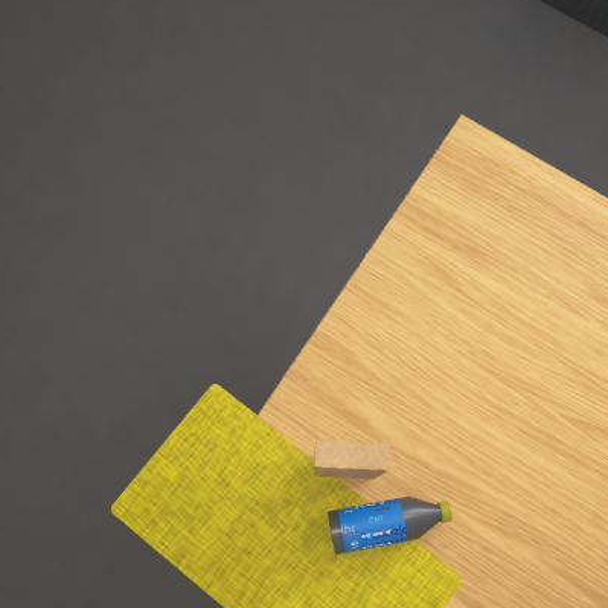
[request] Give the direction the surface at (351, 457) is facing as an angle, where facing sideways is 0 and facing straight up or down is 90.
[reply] approximately 90°
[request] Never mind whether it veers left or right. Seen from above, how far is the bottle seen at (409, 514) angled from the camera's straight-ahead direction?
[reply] approximately 83°
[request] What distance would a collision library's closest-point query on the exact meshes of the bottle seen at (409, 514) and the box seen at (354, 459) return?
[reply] approximately 33 mm
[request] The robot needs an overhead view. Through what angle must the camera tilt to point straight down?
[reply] approximately 16°
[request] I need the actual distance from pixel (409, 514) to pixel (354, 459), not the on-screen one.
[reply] approximately 199 mm
